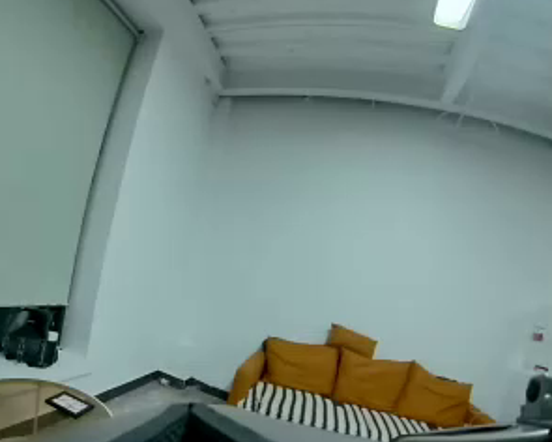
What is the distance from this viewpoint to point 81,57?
124.1cm

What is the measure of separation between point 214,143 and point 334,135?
1.038 metres

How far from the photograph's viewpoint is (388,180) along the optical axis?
2341 millimetres

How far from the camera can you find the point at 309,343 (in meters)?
2.096

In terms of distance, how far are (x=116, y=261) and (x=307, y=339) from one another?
1.515 meters

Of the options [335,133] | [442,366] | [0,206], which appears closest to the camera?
[0,206]

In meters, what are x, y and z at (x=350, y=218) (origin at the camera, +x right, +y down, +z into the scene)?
(0.584, -0.027, 2.298)

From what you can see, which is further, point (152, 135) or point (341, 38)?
point (341, 38)

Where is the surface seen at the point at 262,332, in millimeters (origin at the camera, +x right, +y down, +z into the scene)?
(-76, 872, 2140)

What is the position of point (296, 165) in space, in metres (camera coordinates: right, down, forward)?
(0.176, -0.458, 2.438)

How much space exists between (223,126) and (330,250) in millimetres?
1444

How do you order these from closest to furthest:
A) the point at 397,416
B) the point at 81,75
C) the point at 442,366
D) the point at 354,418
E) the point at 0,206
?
the point at 0,206 < the point at 81,75 < the point at 354,418 < the point at 397,416 < the point at 442,366

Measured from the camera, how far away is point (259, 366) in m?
1.738

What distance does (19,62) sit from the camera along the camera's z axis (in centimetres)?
88.1

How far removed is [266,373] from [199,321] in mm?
735

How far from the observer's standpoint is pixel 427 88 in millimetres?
2315

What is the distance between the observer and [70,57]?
3.817 ft

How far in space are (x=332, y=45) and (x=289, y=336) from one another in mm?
2252

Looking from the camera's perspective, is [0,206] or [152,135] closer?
[0,206]

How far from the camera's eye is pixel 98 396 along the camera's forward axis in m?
1.314

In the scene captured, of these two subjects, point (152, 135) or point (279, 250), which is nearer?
point (152, 135)

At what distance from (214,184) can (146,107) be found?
984 mm

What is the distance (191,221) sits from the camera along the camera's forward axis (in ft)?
7.744
